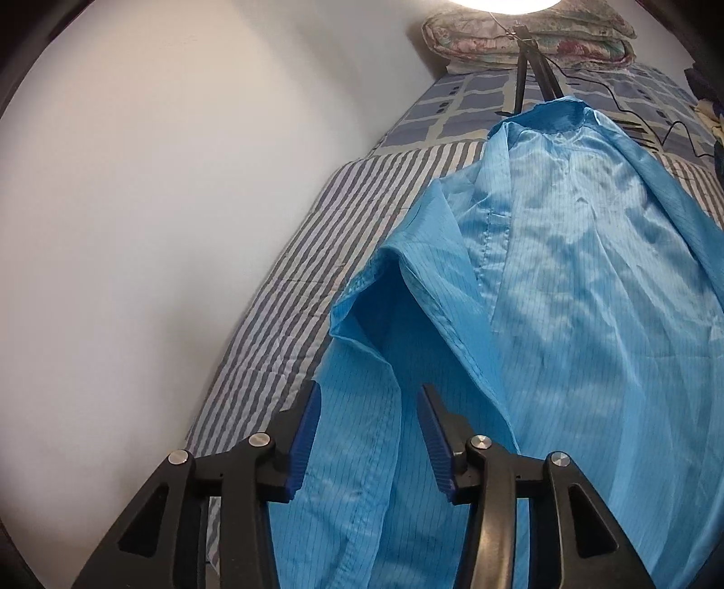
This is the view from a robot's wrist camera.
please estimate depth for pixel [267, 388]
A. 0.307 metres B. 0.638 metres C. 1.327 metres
A.
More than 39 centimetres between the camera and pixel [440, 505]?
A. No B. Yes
A.
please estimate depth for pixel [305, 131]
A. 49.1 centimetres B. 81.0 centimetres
A.
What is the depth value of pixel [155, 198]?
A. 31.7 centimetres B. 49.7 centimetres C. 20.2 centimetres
A.
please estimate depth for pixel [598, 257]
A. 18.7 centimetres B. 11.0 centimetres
A.
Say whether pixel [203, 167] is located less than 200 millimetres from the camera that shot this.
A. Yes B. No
B.
